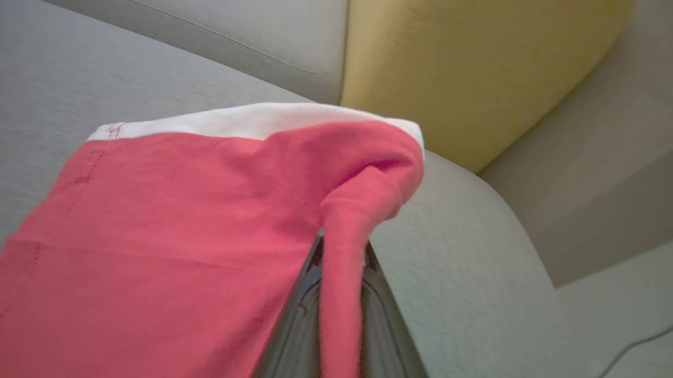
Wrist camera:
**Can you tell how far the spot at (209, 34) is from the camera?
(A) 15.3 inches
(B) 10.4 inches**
A

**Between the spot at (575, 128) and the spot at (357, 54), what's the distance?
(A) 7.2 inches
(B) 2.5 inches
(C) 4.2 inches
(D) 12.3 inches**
D

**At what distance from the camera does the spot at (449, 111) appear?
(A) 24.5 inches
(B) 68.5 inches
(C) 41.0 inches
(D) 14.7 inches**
D

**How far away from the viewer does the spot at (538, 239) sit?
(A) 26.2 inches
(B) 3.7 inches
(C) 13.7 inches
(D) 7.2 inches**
C

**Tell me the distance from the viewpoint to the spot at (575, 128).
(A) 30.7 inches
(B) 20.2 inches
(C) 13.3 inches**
C

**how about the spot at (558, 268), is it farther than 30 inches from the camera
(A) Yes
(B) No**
B

